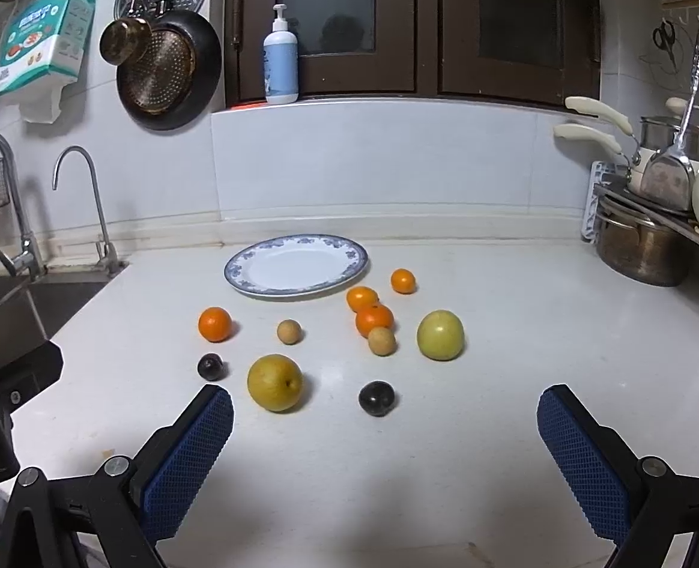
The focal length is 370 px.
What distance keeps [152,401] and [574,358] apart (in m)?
0.437

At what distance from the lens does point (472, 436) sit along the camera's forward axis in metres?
0.268

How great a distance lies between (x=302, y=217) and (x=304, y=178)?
0.069 meters

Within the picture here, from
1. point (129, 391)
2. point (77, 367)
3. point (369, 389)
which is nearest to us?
point (369, 389)

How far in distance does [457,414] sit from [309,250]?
15.88 inches

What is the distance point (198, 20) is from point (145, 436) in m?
0.617

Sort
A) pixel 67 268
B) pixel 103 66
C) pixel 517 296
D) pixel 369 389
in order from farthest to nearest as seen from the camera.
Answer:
1. pixel 67 268
2. pixel 103 66
3. pixel 517 296
4. pixel 369 389

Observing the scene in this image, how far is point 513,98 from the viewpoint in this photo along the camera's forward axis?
1.962ft

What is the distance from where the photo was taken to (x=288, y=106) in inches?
22.55

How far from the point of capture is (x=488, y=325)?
0.409m

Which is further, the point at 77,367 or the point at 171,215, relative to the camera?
the point at 171,215

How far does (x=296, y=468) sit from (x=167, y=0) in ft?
2.415

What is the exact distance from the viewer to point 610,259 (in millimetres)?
520

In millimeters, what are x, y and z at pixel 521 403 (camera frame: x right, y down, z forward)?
(152, 109, 294)

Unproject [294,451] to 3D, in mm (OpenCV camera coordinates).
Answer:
(-45, 131, 268)

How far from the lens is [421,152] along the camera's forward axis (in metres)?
0.601

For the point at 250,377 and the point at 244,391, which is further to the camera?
the point at 244,391

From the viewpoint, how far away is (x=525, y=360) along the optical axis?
34.7 cm

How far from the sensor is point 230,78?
606 mm

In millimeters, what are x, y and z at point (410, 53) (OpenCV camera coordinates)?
(102, -422, 576)

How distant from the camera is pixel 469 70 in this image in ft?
1.905

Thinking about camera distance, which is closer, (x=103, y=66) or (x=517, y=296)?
(x=517, y=296)

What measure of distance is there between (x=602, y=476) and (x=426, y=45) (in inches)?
27.66
